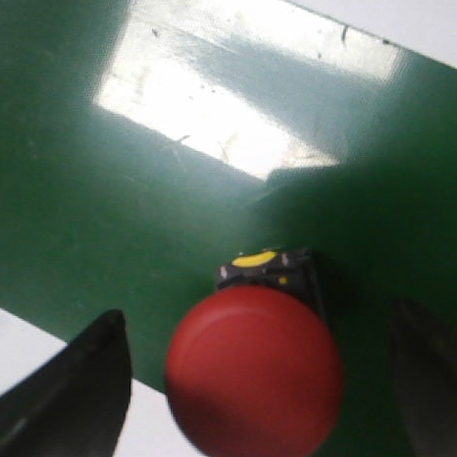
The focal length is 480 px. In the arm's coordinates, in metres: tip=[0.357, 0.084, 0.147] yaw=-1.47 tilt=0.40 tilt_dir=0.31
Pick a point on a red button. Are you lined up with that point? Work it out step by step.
Red button: at (253, 371)
Where the gripper would land: (265, 342)
Offset right in the picture ≈ -0.002 m
Offset up in the picture ≈ -0.004 m
Picture right, in the arm's axes = (cos(yaw), sin(yaw)) = (cos(-1.47), sin(-1.47)) = (0.101, -0.995)
Picture up, in the arm's axes = (-sin(yaw), cos(yaw)) = (0.995, 0.101)
Move = offset right · picture right + offset up · picture up = -0.002 · (0.101, -0.995) + (-0.004) · (0.995, 0.101) = (-0.004, 0.002) m
Target = tip + move = (0.357, 0.084) + (-0.004, 0.002) = (0.353, 0.086) m
Length of the move = √((-0.004)² + 0.002²) = 0.004 m
Lined up (within 0.02 m)? 0.004 < 0.02, so yes
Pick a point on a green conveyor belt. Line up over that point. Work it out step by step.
Green conveyor belt: at (90, 181)
Where the gripper would land: (265, 342)
Offset right in the picture ≈ -0.071 m
Offset up in the picture ≈ 0.046 m
Picture right, in the arm's axes = (cos(yaw), sin(yaw)) = (cos(-1.47), sin(-1.47)) = (0.101, -0.995)
Picture up, in the arm's axes = (-sin(yaw), cos(yaw)) = (0.995, 0.101)
Move = offset right · picture right + offset up · picture up = -0.071 · (0.101, -0.995) + 0.046 · (0.995, 0.101) = (0.039, 0.075) m
Target = tip + move = (0.357, 0.084) + (0.039, 0.075) = (0.396, 0.159) m
Length of the move = √(0.039² + 0.075²) = 0.085 m
Lined up already (within 0.02 m)? 0.085 ≥ 0.02, so no
